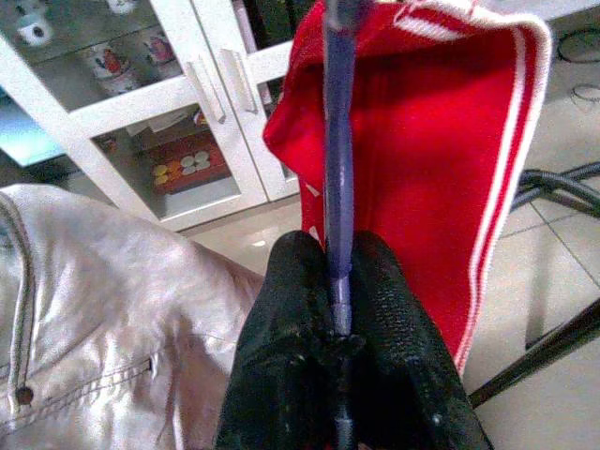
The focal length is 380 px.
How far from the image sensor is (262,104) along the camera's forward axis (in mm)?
776

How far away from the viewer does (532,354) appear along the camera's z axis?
1.361 ft

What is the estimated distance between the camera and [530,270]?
83.5 cm

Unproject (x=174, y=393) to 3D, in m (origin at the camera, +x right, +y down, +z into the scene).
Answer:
(-0.088, 0.123, 0.268)

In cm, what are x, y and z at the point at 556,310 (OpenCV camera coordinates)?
(53.1, 18.8, 77.6)

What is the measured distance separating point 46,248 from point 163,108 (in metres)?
0.593

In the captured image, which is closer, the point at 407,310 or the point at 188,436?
the point at 407,310

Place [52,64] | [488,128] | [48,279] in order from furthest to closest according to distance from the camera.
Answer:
[52,64] → [48,279] → [488,128]

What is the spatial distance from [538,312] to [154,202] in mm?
924

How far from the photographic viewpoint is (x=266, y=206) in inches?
41.35

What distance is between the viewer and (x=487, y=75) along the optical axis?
90 mm

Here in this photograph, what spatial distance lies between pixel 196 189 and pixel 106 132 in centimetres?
29.9

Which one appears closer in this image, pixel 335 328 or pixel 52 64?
pixel 335 328

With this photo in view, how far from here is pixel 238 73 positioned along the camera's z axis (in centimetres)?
69.4

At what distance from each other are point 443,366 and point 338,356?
16 millimetres

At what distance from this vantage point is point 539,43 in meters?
0.079

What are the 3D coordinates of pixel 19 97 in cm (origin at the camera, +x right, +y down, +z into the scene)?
(-48.3, -21.0, 65.5)

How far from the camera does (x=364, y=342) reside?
63 millimetres

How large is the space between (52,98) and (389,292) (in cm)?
79.2

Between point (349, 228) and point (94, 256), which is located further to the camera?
point (94, 256)

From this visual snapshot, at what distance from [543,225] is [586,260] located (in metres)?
0.112

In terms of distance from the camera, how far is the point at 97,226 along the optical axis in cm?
23.7

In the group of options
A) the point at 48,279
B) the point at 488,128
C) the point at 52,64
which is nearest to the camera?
the point at 488,128
